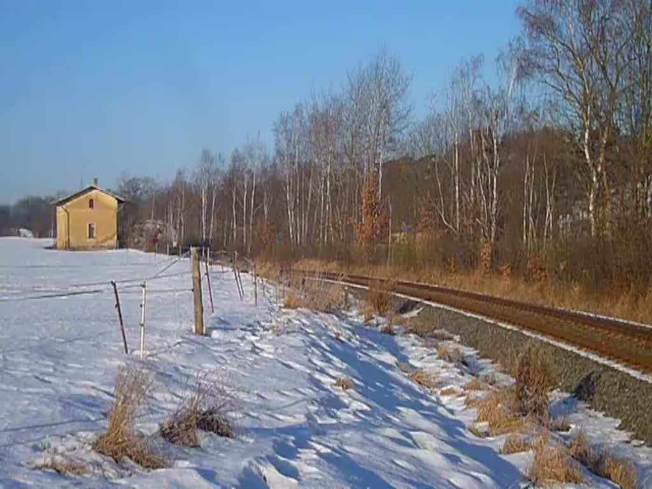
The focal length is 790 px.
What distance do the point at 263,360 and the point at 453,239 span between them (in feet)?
91.5

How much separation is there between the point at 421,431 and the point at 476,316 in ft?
38.0

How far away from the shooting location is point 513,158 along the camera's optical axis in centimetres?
4834

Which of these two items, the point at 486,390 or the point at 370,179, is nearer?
the point at 486,390

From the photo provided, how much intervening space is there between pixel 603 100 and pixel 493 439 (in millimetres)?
24204

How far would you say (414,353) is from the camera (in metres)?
18.9

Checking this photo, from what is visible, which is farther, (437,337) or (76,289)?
(76,289)

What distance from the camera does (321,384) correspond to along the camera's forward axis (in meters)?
11.6

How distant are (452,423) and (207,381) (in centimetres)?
366

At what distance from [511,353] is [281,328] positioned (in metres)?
4.78

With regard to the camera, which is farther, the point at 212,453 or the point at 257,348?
the point at 257,348

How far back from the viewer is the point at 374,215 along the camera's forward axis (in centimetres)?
4947

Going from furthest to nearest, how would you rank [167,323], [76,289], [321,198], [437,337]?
[321,198]
[76,289]
[437,337]
[167,323]

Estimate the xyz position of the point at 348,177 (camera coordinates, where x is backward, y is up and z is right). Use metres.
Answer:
(-60.44, 5.11, 1.72)

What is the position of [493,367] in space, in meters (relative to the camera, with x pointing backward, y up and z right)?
(-17.06, -2.65, 3.60)

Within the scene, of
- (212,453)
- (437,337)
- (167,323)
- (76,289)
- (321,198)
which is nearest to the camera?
(212,453)

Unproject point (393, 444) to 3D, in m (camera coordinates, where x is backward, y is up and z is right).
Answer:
(-8.51, -2.14, 0.72)

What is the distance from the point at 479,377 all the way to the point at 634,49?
19683 mm

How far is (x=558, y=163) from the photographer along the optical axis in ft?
149

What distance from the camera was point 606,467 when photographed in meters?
9.16

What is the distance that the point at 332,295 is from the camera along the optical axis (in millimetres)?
26562

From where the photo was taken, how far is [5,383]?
28.4ft

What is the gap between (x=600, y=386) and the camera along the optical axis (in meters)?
12.8
